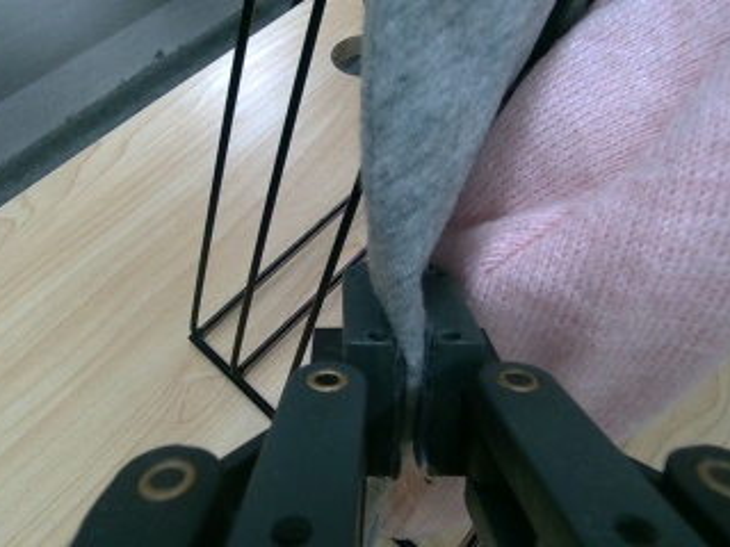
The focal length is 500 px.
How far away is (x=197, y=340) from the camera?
0.24m

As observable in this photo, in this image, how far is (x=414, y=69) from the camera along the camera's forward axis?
6.7cm

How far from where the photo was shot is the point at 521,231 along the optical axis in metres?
0.09

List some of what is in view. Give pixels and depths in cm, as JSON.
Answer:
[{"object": "pink hat", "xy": [644, 217], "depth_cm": 8.0}]

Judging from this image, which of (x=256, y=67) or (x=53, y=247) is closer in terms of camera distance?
(x=53, y=247)

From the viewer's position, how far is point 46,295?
25.8 cm

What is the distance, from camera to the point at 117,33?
1329 millimetres

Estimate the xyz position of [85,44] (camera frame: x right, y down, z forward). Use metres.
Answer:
(-0.760, -0.624, 1.304)

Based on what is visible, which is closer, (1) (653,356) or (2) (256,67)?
(1) (653,356)

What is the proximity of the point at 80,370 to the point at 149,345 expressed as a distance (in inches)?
1.35

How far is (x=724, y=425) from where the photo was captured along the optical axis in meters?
0.23

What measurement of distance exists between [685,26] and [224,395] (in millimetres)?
213

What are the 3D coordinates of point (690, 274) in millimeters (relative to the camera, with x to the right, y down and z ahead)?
(51, 0, 79)

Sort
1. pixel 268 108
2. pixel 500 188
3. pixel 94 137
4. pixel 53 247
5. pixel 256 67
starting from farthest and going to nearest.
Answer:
pixel 94 137 > pixel 256 67 > pixel 268 108 > pixel 53 247 > pixel 500 188

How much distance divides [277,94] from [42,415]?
242mm

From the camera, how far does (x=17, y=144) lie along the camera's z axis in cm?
111.0

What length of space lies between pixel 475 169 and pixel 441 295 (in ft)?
0.10

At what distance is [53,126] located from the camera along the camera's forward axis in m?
1.14
